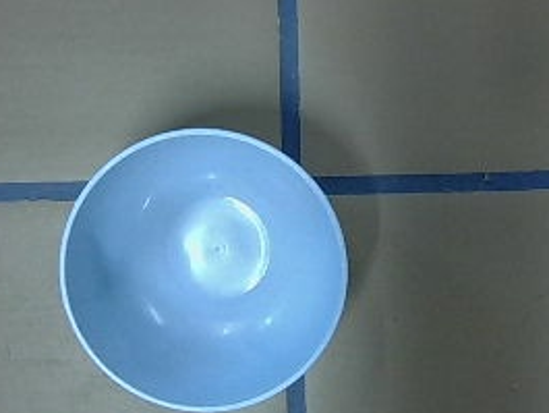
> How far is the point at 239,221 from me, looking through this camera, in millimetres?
The point at 239,221 sits about 512 millimetres away.
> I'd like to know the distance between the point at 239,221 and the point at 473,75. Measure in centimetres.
roughly 14.5 centimetres
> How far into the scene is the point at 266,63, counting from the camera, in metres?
0.500 metres, roughly.
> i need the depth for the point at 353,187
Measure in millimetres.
Maybe 508 millimetres.
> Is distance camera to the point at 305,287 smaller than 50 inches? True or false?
true
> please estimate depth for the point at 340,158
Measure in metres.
0.505 metres from the camera.
